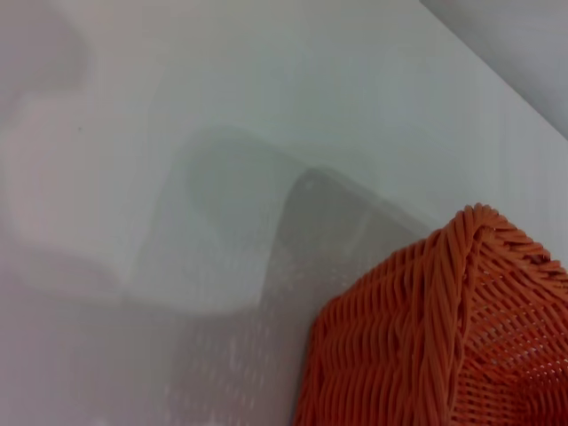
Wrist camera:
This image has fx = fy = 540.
Estimate depth: pixel x=214, y=348.
A) 0.515 m B) 0.235 m C) 0.107 m
B
I want to know how far the table near x=178, y=134 is from the camera.
A) 0.495 m B) 0.242 m C) 0.709 m D) 0.346 m
B
Is the distance from the camera to pixel x=293, y=191 greater than the distance to pixel x=113, y=380?
A) Yes B) No
A
Find the distance between pixel x=265, y=97 and the camera.
A) 0.279 m B) 0.593 m
A
If I'm looking through this camera, how far away is pixel x=524, y=200?
A) 0.439 m B) 0.954 m
A
In the actual world, pixel x=113, y=380 is how far from the table near x=178, y=134?
A) 0.064 m B) 0.107 m
B
